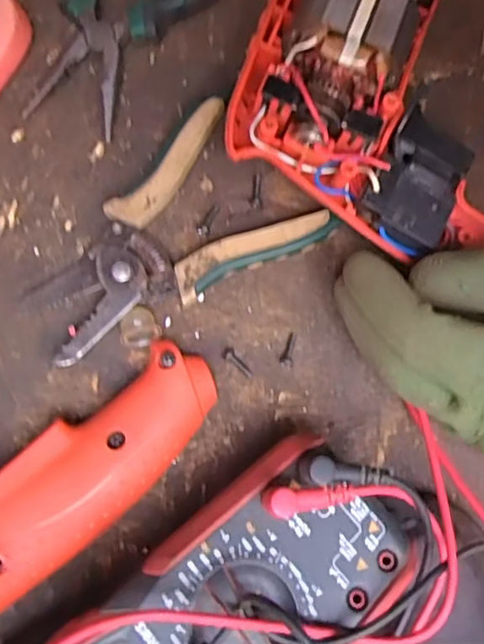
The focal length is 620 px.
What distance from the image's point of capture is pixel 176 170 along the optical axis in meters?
0.31

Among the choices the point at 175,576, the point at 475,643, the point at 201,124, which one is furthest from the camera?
the point at 201,124

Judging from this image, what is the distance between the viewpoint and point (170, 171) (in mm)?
311

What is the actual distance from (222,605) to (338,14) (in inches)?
10.06

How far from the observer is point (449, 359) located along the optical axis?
0.783 ft

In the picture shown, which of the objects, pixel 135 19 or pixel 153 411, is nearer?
pixel 153 411

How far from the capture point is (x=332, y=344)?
31.0cm

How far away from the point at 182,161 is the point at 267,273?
7.2cm

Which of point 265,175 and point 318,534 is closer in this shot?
point 318,534

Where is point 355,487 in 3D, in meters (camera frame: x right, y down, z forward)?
(0.044, 0.064, 0.243)

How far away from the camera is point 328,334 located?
0.31m

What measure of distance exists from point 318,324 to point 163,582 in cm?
13.7

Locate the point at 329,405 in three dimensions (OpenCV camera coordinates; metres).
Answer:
(0.043, 0.041, 0.305)

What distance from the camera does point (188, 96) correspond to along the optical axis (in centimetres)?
33.4

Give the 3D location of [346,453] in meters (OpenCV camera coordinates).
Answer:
(0.051, 0.063, 0.301)

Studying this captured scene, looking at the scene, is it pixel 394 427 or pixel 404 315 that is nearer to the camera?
pixel 404 315

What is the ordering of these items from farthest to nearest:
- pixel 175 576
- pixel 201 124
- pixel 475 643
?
pixel 201 124 > pixel 475 643 > pixel 175 576

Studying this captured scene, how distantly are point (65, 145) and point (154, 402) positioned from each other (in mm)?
145

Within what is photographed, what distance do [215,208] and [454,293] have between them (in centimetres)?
12.9

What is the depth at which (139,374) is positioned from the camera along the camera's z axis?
0.30 meters

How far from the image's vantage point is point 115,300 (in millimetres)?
298

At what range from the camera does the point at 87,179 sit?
1.053 feet

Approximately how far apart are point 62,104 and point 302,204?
0.454 ft
